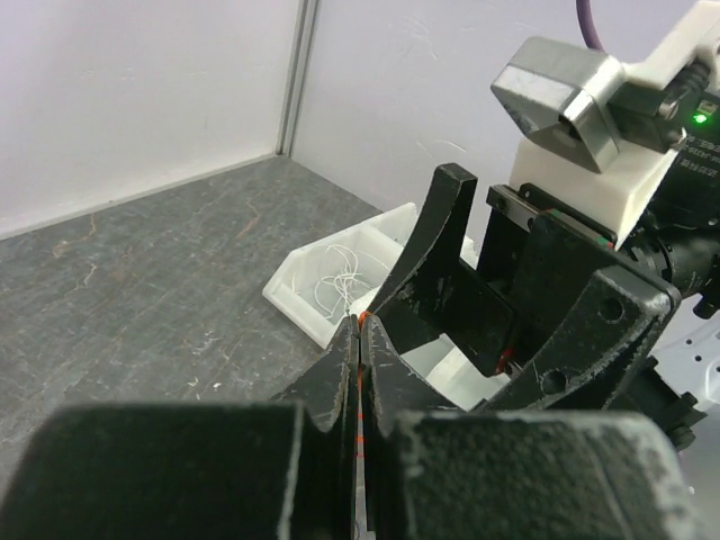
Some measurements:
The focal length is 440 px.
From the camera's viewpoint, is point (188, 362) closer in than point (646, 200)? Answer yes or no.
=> No
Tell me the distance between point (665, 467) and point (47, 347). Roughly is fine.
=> Around 56 centimeters
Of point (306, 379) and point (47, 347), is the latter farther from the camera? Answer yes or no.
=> Yes
